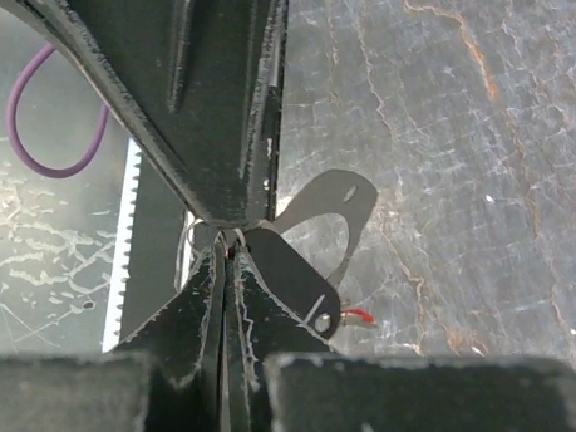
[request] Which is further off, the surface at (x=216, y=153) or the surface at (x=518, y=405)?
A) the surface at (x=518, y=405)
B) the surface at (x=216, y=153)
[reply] B)
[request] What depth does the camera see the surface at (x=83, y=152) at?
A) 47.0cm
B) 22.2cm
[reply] A)
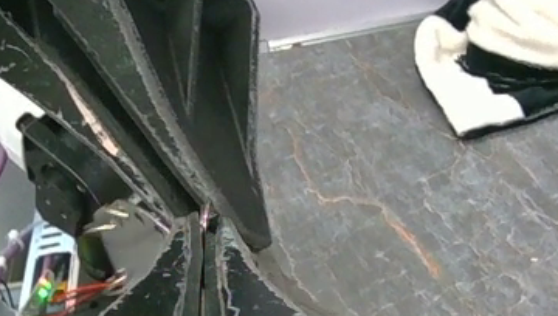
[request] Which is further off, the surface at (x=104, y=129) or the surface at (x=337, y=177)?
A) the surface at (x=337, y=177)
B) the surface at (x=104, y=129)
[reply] A)
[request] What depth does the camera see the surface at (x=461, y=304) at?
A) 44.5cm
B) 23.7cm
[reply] A)
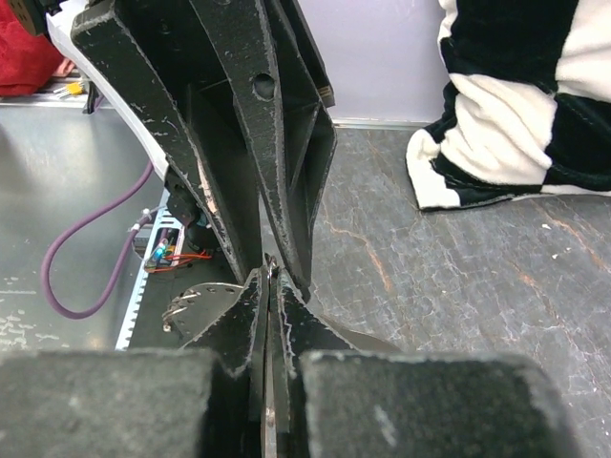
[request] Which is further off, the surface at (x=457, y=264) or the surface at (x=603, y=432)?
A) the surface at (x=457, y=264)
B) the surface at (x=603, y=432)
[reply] A)
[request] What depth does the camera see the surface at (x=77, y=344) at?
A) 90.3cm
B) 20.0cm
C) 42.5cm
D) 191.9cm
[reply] C)
